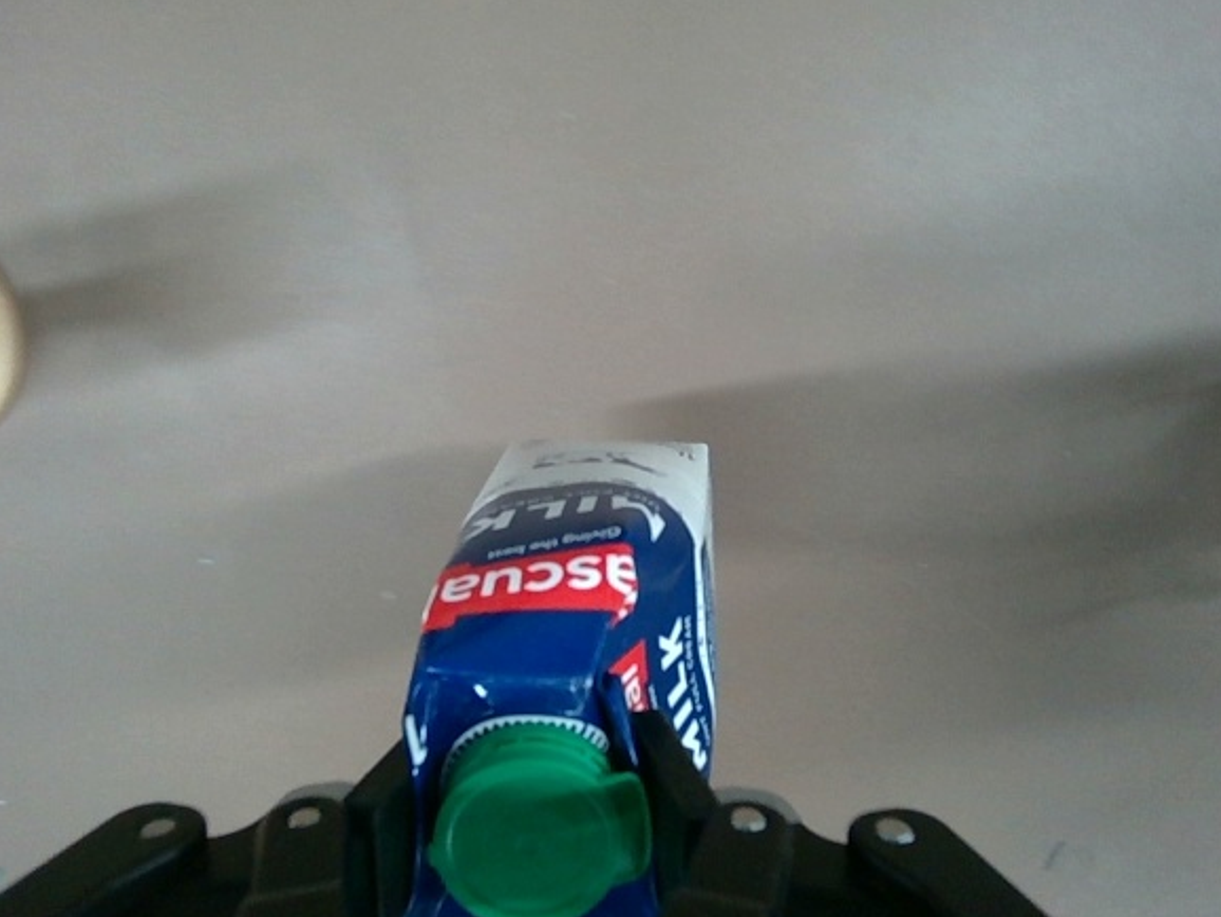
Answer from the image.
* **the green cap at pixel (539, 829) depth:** 127 mm.
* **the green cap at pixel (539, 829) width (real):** 31 mm.
